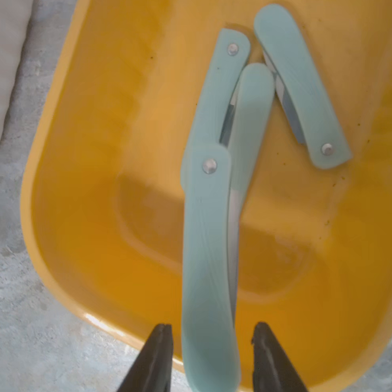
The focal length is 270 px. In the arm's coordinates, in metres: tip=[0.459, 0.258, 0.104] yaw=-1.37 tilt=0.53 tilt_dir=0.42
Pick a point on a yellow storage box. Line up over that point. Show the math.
Yellow storage box: at (71, 135)
Where the gripper would land: (212, 332)
Gap right in the image ≈ -0.078 m
Gap up in the image ≈ 0.074 m
Image right, in the arm's axes = (cos(yaw), sin(yaw)) = (cos(-1.37), sin(-1.37)) = (0.199, -0.980)
Image up, in the arm's axes = (-sin(yaw), cos(yaw)) = (0.980, 0.199)
Move = gap right × image right + gap up × image up = -0.078 × (0.199, -0.980) + 0.074 × (0.980, 0.199) = (0.057, 0.091) m
New position = tip + move = (0.459, 0.258) + (0.057, 0.091) = (0.516, 0.349) m
Distance to move = √(0.057² + 0.091²) = 0.107 m
Lined up before moving (within 0.02 m)? 0.107 ≥ 0.02, so no
